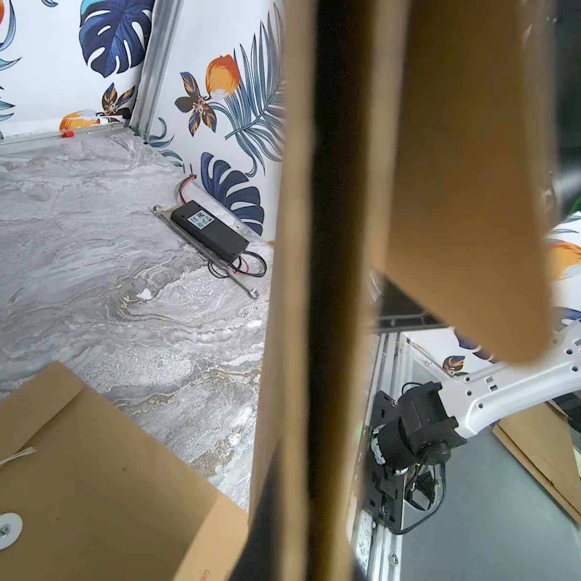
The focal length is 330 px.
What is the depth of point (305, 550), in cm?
6.8
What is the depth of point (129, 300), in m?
0.464
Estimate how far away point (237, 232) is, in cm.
70.3
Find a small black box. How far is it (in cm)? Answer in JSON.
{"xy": [196, 221], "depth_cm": 61.5}
